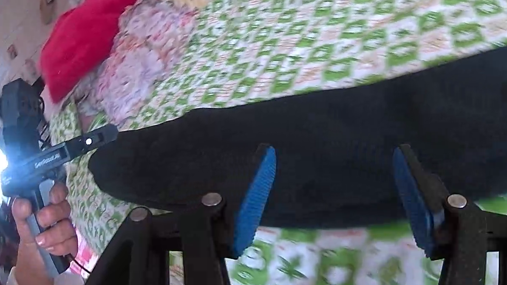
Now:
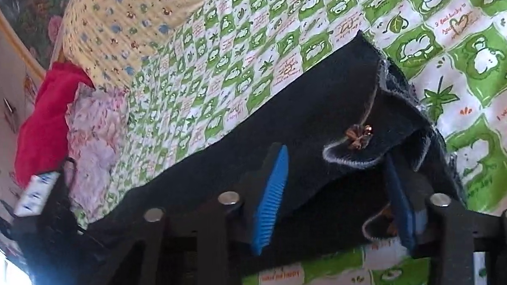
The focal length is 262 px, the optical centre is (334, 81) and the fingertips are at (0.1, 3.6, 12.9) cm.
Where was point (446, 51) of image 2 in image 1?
out of view
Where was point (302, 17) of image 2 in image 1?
[446, 3]
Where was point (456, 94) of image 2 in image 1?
out of view
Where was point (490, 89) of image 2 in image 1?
out of view
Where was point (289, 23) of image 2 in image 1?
[430, 3]
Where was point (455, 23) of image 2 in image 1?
out of view
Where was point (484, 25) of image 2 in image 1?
out of view
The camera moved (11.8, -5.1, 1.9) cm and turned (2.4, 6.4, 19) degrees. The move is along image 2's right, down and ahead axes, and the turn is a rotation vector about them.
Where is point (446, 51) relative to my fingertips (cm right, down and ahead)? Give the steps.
In image 1: out of view, so can't triangulate
Depth by eye ≈ 15.6 cm
Right of the camera ≈ 7.2 cm
Down from the camera ≈ -1.9 cm
From the fingertips = (right, down, depth) - fingertips = (7.2, -1.9, 15.6) - (0.1, 3.6, 12.9) = (7.1, -5.5, 2.7) cm
Between the fingers? no
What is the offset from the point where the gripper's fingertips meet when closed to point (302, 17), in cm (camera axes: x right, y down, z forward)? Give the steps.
In image 1: (446, 3)
Lens distortion: too large to triangulate
Depth by eye ≈ 32.8 cm
Right of the camera ≈ -4.0 cm
Down from the camera ≈ -8.3 cm
From the fingertips = (right, down, depth) - fingertips = (-4.0, -8.3, 32.8) - (0.1, 3.6, 12.9) = (-4.1, -11.9, 19.9) cm
Between the fingers? no
